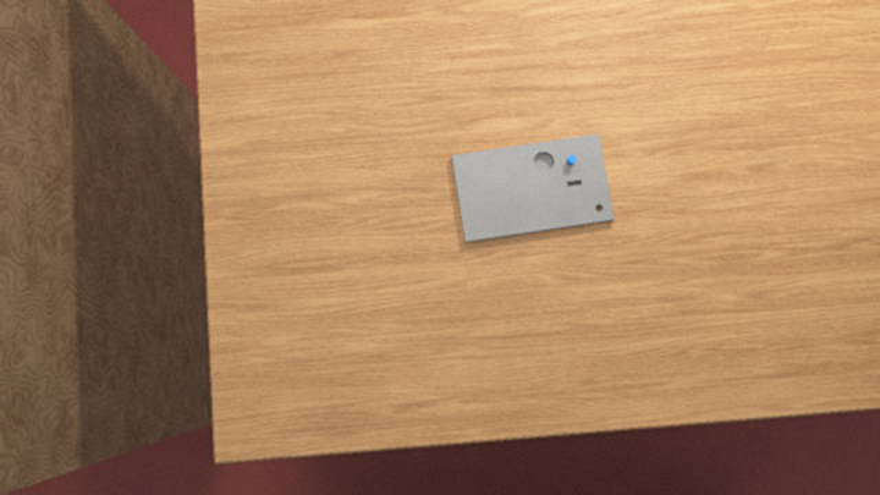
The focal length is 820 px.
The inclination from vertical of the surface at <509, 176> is 90°.
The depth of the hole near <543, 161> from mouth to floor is 0.8 centimetres.
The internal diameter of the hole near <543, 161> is 2.0 centimetres.
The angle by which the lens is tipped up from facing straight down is 7°.
